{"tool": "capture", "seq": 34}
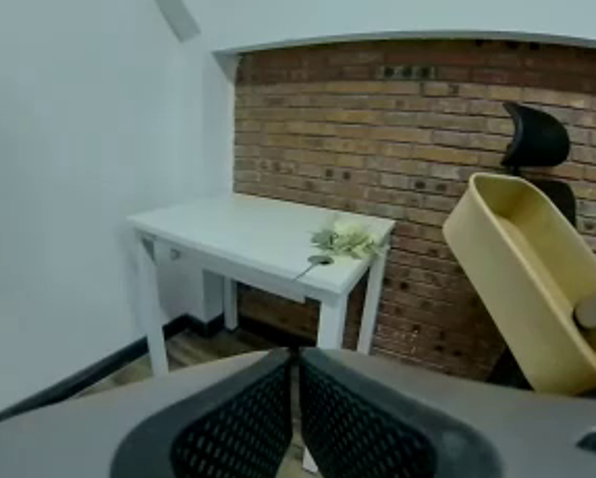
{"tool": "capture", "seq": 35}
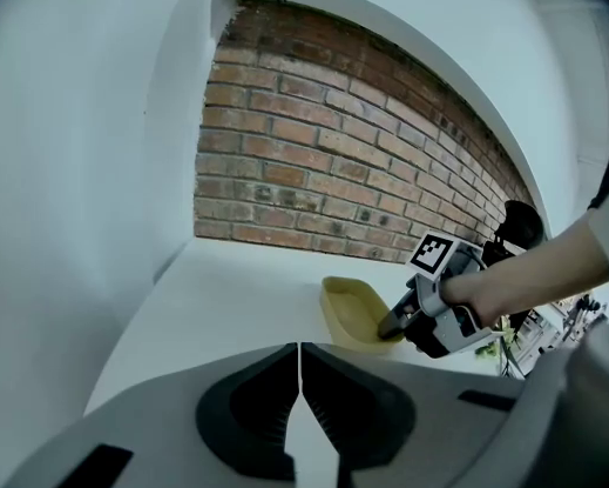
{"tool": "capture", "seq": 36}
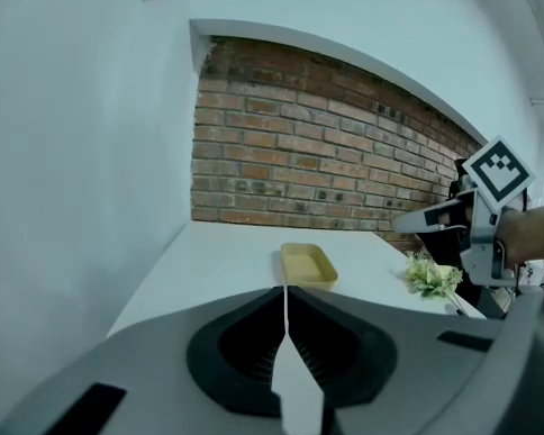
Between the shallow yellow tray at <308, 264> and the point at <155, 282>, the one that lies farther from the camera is the shallow yellow tray at <308, 264>.
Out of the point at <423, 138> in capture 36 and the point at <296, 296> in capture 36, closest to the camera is the point at <296, 296> in capture 36.
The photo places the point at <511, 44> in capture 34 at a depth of 0.822 m.
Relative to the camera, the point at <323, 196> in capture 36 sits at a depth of 0.661 m.
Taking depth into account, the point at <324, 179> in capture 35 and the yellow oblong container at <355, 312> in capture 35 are 0.354 m apart.
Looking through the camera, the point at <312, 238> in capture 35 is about 0.548 m away.
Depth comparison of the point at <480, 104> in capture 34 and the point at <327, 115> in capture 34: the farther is the point at <327, 115> in capture 34.
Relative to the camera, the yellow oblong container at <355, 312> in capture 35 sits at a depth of 0.330 m.
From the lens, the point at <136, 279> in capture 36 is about 0.331 m away.
